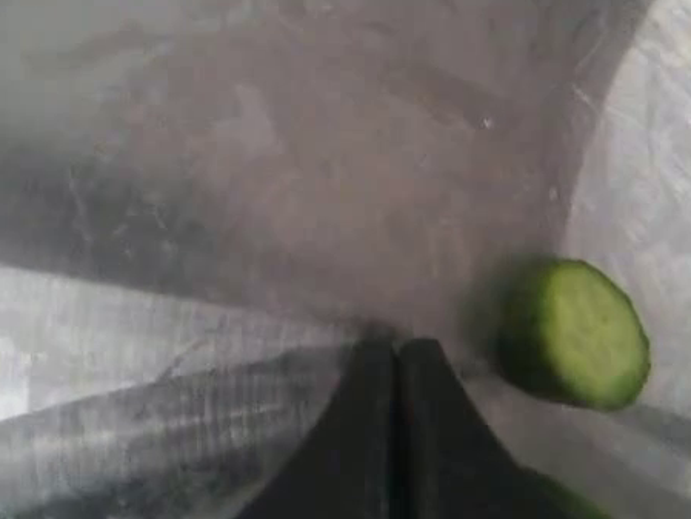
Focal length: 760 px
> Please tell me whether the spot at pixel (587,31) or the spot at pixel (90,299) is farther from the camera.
The spot at pixel (587,31)
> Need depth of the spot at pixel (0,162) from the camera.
4.1 in
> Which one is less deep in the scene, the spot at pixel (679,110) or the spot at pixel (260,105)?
The spot at pixel (260,105)
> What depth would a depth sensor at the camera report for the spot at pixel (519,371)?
4.7 in
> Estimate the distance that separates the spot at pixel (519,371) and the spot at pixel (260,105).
2.3 in
